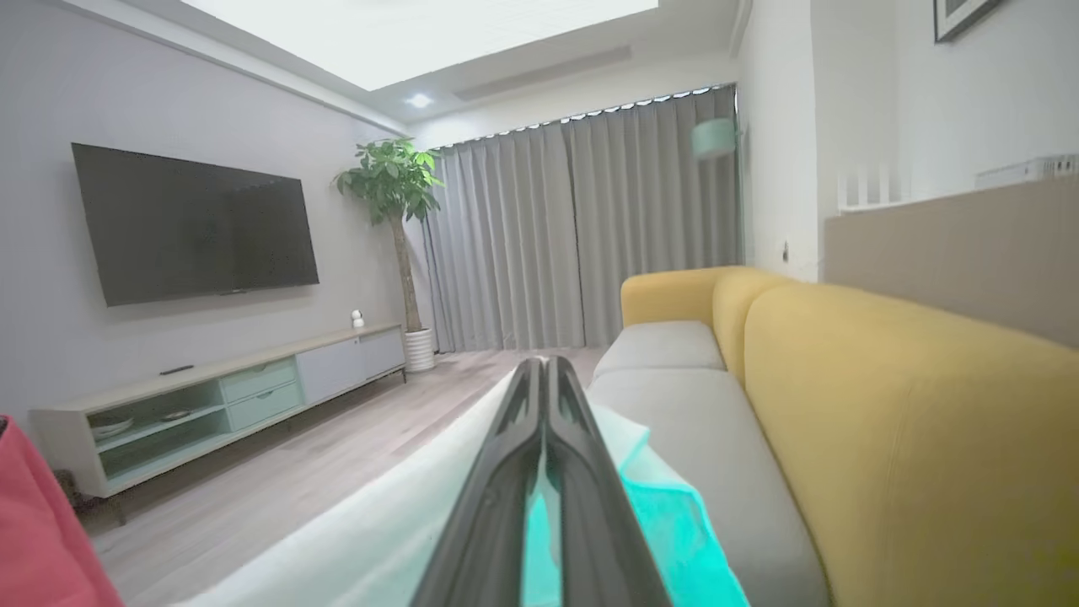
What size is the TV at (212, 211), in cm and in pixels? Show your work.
Physical size: about 121.2 cm
Opposite edges: (88, 225), (303, 201)
Size in the image = sqrt((303 - 88)^2 + (225 - 201)^2) = 216 px
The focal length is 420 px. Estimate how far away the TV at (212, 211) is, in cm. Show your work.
Depth = focal length * physical size / size in the image = 420 * 121.2 / 216 = 235.7 cm
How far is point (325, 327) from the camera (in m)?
3.097
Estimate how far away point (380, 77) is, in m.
3.031
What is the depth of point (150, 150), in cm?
206.7
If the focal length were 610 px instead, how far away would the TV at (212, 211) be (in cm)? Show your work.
Depth = focal length * physical size / size in the image = 610 * 121.2 / 216 = 342.3 cm
